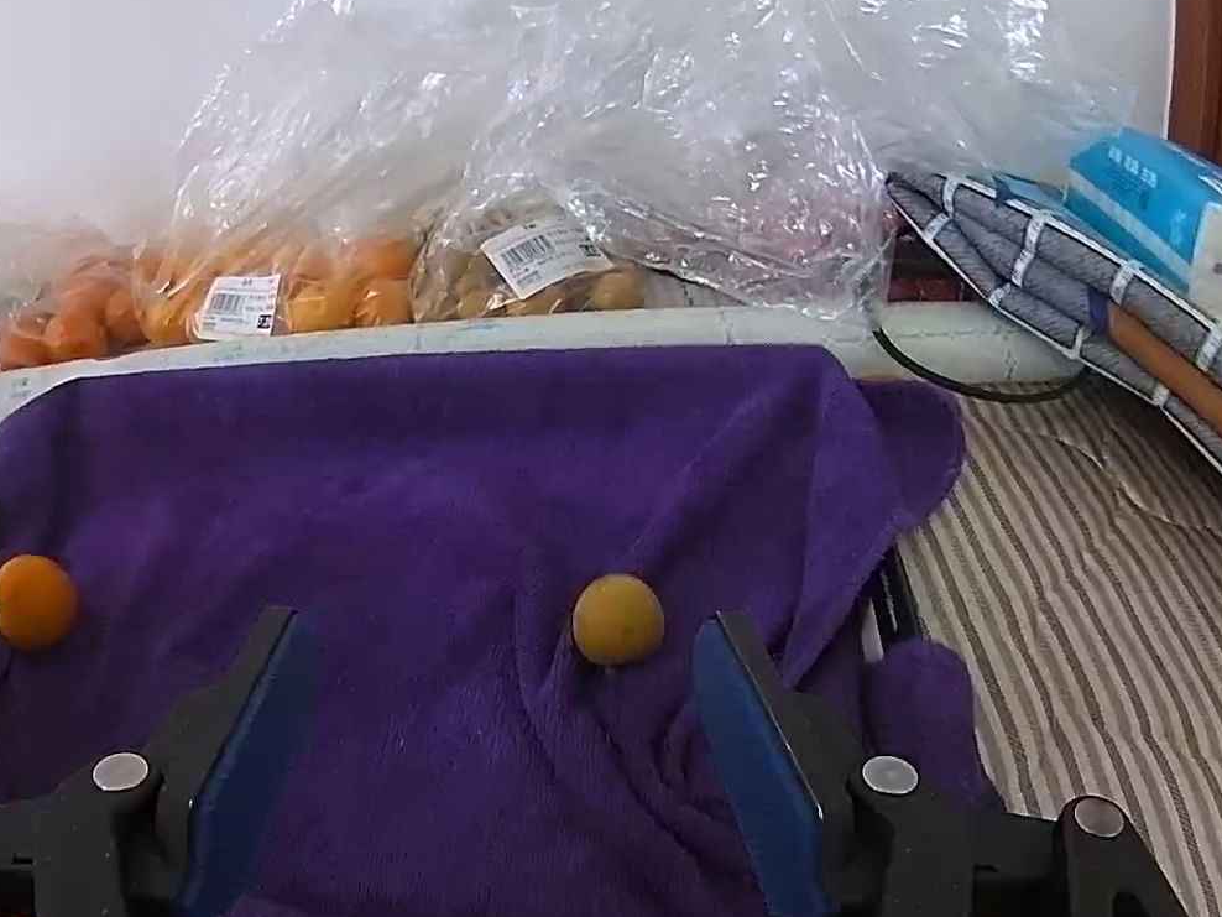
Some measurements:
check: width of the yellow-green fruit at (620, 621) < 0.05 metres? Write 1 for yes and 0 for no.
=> 1
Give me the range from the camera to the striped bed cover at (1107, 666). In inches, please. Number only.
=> 6.5
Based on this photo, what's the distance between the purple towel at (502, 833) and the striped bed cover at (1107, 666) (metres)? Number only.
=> 0.181
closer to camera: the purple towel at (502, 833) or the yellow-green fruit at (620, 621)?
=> purple towel
